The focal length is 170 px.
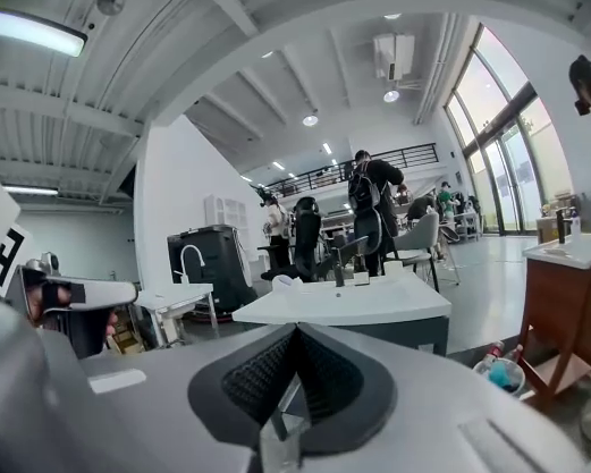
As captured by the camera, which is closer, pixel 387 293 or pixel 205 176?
pixel 387 293

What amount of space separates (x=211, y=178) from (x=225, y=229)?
2152 millimetres

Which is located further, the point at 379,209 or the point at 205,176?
the point at 205,176

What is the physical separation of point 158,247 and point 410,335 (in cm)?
201.4

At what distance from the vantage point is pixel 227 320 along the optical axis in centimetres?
157.5

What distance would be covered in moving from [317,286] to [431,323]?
0.528m

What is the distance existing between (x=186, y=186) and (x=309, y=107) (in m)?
5.692

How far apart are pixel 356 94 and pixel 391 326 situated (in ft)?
23.276

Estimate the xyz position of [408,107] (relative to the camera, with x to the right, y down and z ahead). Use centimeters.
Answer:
(407.6, -476.3, 465.9)

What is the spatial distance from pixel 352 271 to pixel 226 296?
124.6 centimetres

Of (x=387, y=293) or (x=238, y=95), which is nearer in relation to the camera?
(x=387, y=293)

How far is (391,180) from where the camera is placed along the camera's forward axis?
1.510 m

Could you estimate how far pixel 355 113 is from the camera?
18.402 ft

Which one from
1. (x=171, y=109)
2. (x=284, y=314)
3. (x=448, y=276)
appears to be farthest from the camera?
(x=448, y=276)

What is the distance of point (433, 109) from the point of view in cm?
390.3

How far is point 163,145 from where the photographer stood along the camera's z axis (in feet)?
5.212

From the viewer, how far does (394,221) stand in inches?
60.86

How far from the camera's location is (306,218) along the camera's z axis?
5.071 feet

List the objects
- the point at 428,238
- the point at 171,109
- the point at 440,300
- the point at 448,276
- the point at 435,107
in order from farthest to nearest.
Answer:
the point at 435,107 → the point at 448,276 → the point at 171,109 → the point at 428,238 → the point at 440,300

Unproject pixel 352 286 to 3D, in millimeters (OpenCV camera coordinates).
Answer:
(251, 222, 720)

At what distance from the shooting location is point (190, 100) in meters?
1.347

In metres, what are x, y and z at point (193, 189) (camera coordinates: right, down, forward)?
(-1.860, -0.849, 2.833)

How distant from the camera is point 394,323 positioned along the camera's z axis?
39.0 centimetres
